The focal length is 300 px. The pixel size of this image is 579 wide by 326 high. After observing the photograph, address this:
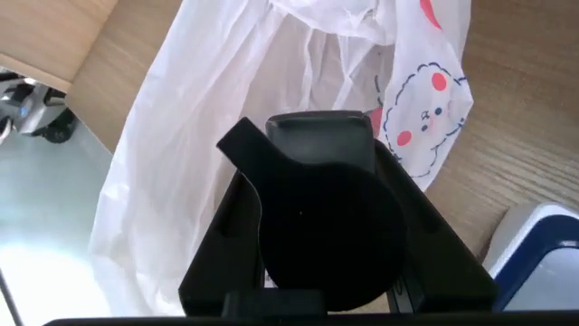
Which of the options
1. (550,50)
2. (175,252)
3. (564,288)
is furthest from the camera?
(175,252)

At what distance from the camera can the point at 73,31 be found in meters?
0.48

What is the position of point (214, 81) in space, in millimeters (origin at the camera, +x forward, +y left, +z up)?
(266, 67, 73)

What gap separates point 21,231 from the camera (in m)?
1.81

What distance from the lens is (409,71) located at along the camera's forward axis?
19.9 centimetres

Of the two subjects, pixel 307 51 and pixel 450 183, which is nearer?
pixel 450 183

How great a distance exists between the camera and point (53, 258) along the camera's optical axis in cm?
163.3

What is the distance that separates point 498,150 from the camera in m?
0.22

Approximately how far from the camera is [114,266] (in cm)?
23.3

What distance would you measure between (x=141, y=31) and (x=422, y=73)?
45.4cm

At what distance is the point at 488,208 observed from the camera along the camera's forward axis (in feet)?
0.69

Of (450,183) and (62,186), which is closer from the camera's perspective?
(450,183)

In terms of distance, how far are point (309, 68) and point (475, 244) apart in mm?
208

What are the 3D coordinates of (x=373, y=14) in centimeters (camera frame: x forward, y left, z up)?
(25.1, -7.1, 12.5)

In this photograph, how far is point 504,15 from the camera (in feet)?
0.79

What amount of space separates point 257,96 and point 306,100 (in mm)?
51

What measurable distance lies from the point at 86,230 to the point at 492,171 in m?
1.85

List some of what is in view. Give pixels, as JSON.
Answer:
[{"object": "bag", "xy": [271, 109]}]
